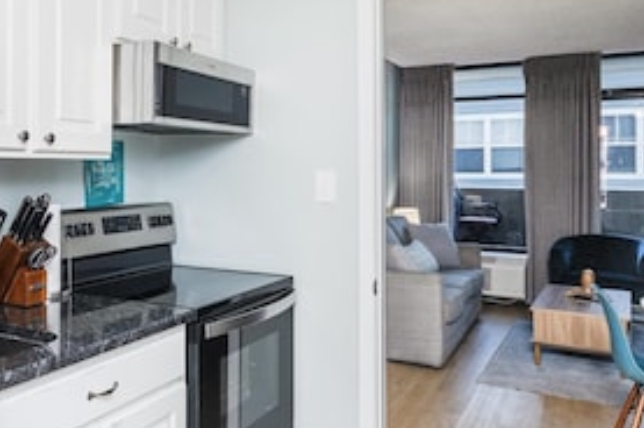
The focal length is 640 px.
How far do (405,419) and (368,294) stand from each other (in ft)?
4.79

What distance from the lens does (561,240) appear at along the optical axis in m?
6.34

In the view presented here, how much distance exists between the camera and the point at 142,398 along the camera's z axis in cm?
170

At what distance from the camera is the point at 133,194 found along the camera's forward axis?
2622 millimetres

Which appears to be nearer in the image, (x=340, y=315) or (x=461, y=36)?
(x=340, y=315)

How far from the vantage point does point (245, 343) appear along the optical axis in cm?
217

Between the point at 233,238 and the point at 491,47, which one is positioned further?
the point at 491,47

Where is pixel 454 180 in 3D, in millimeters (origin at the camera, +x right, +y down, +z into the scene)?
(1267, -358, 7155)

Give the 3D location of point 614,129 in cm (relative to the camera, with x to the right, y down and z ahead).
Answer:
(261, -81, 686)

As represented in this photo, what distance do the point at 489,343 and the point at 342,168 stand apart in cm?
334

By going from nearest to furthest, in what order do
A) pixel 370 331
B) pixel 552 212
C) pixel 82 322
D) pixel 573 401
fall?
pixel 82 322 → pixel 370 331 → pixel 573 401 → pixel 552 212

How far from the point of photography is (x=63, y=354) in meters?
1.36

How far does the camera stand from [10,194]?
6.49 ft

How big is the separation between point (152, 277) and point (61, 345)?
93cm

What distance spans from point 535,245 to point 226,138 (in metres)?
4.63

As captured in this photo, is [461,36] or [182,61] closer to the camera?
[182,61]

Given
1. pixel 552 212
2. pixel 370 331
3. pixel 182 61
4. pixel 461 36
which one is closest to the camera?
pixel 182 61

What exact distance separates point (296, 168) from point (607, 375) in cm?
303

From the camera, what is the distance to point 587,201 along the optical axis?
6.53 metres

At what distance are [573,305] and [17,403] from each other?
4280 millimetres

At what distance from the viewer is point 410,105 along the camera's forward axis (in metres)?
6.82

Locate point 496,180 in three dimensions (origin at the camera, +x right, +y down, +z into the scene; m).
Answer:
(1.69, -0.36, 7.29)

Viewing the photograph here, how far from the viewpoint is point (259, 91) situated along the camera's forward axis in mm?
2627
